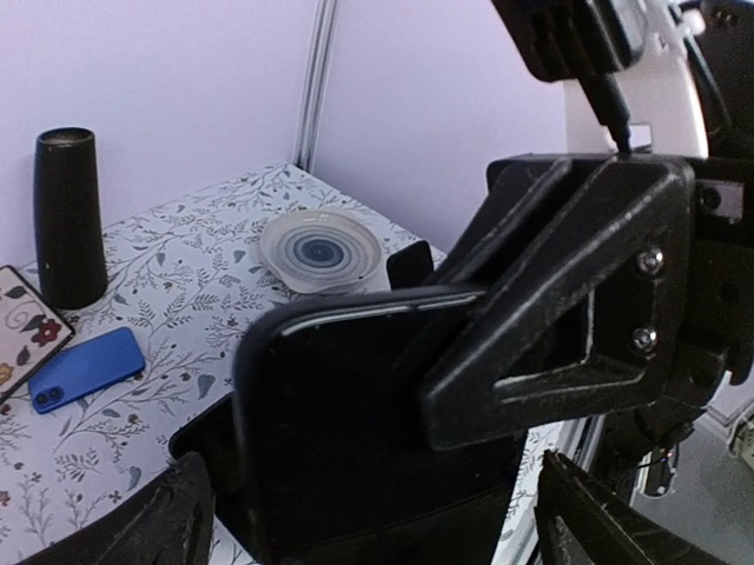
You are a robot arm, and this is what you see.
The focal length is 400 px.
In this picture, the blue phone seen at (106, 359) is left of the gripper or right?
Left

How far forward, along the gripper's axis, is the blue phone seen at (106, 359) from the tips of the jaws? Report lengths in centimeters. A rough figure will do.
24 cm

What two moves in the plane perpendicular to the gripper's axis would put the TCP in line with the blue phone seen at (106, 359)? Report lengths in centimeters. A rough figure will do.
31 cm left; 16 cm down

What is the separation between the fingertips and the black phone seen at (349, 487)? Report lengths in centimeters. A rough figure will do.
3 cm

